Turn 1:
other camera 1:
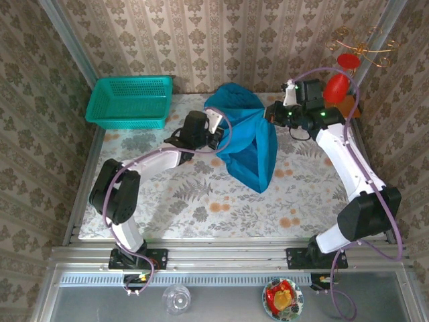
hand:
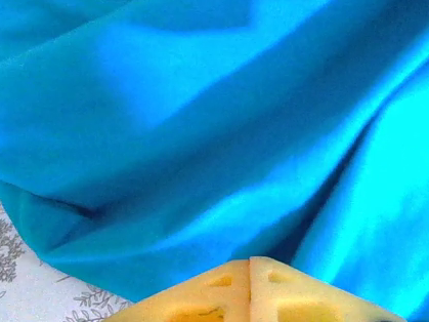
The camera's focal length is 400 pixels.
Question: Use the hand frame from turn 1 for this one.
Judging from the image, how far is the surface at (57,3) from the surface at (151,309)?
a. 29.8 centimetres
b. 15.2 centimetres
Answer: a. 29.8 centimetres

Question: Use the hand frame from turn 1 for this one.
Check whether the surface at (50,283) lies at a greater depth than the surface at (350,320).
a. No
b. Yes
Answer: b. Yes

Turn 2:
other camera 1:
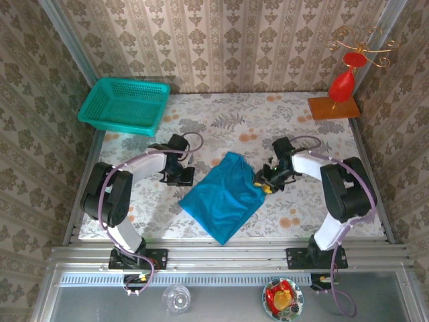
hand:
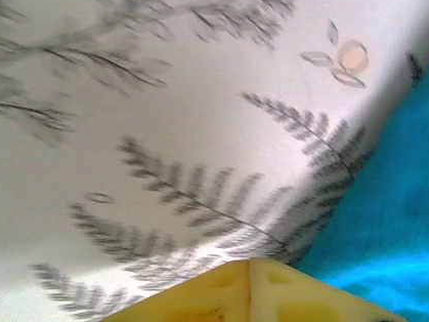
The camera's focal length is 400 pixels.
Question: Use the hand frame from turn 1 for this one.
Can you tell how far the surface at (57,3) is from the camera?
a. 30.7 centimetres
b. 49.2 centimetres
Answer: a. 30.7 centimetres

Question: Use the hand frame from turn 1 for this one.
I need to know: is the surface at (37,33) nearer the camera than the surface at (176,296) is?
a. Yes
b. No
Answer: b. No

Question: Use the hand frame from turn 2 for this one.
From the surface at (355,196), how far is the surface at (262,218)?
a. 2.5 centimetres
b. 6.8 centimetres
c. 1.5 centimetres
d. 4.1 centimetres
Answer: a. 2.5 centimetres

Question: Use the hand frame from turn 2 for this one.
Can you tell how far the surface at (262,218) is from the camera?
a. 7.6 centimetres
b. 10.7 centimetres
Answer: b. 10.7 centimetres

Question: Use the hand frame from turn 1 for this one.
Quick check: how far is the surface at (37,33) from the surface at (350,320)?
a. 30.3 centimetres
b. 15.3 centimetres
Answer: a. 30.3 centimetres

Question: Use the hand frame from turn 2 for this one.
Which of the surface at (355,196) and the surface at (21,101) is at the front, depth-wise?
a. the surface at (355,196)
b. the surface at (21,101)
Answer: b. the surface at (21,101)

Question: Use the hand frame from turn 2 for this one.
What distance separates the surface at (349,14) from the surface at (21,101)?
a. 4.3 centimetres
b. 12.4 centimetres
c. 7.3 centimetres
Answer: c. 7.3 centimetres

